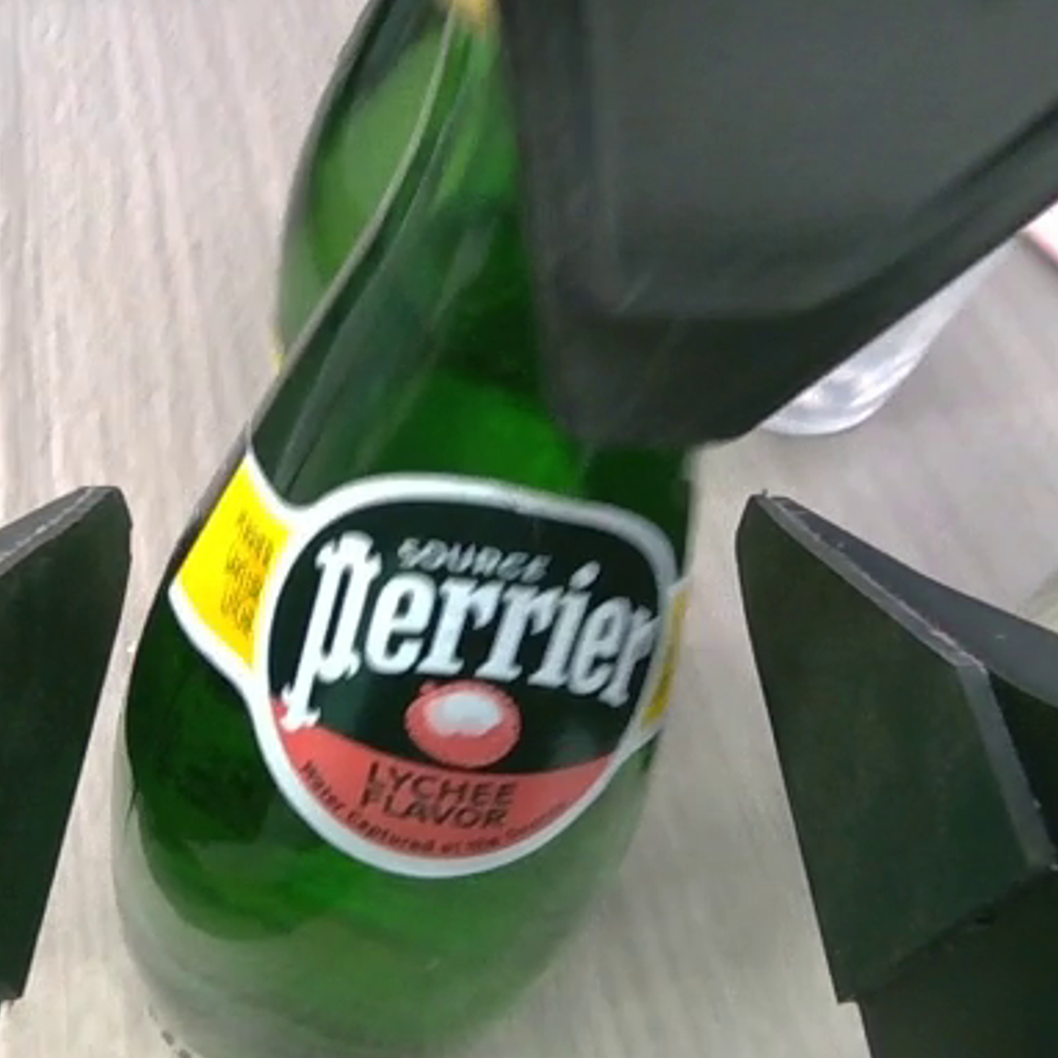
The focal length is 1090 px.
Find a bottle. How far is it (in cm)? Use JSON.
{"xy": [401, 680], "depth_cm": 9.7}
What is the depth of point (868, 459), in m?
0.30
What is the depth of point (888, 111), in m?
0.06
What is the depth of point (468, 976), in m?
0.12
